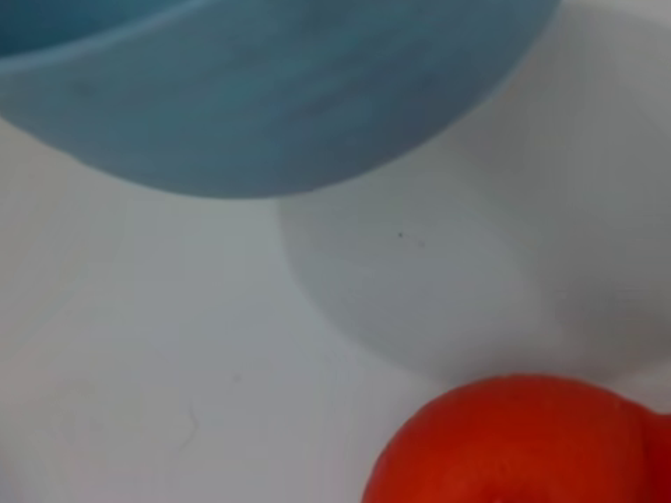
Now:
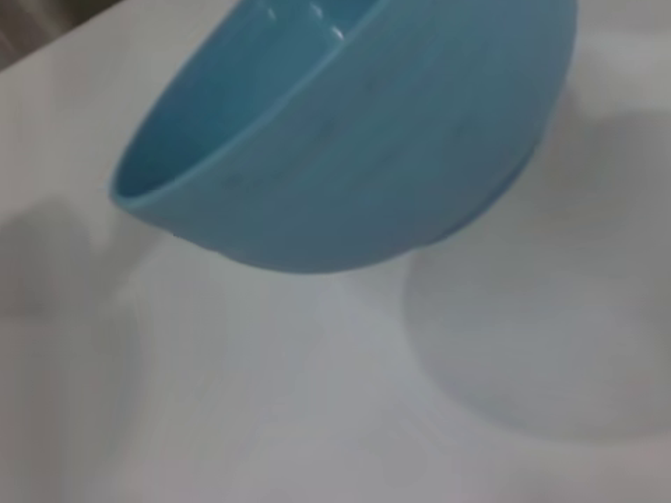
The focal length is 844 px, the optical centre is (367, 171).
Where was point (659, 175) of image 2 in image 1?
[604, 72]
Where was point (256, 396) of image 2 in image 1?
[106, 254]
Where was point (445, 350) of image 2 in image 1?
[338, 233]
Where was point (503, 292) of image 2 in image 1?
[413, 178]
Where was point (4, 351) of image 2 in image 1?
out of view
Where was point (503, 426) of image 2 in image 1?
[395, 330]
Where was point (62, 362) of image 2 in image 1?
out of view
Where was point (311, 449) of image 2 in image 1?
[166, 325]
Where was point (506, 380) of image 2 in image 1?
[404, 279]
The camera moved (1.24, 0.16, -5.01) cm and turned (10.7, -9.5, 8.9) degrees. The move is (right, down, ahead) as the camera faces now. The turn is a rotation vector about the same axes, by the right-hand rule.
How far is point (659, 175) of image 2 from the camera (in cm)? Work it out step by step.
Match in image 1: (604, 72)
Lens distortion: small
Without the rotation = (604, 72) rotated by (-10.7, 9.5, -8.9) degrees = (754, 180)
Disparity in x = 754 - 659 = 95 px
Pixels from centre = 754 - 367 = 387 px
Depth = (focal length * move right - pixels from centre * move ahead) / disparity = (844 * 1.24 - 387 * (-5.01)) / 95 = (1046.56 - (-1938.87)) / 95 = 2985.43 / 95 = 31.4 cm
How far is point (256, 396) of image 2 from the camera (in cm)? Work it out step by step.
Match in image 1: (106, 254)
Lens distortion: small
Without the rotation = (106, 254) rotated by (-10.7, 9.5, -8.9) degrees = (274, 441)
Disparity in y = 441 - 396 = 45 px
Pixels from centre = 441 - 171 = 270 px
Depth = (focal length * move down - pixels from centre * move ahead) / disparity = (844 * 0.16 - 270 * (-5.01)) / 45 = (135.04 - (-1352.7)) / 45 = 1487.74 / 45 = 33.1 cm
